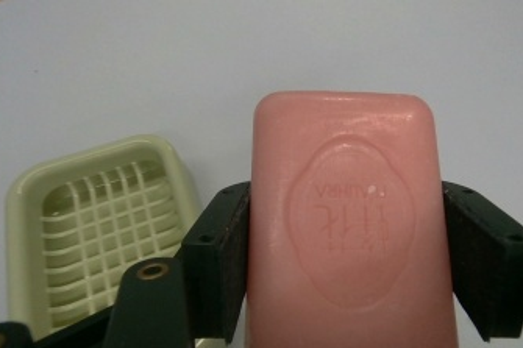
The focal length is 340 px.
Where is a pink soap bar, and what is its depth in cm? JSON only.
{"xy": [352, 316], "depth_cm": 7.7}
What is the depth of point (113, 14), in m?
0.275
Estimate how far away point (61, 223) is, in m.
0.181
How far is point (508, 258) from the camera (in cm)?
6.7
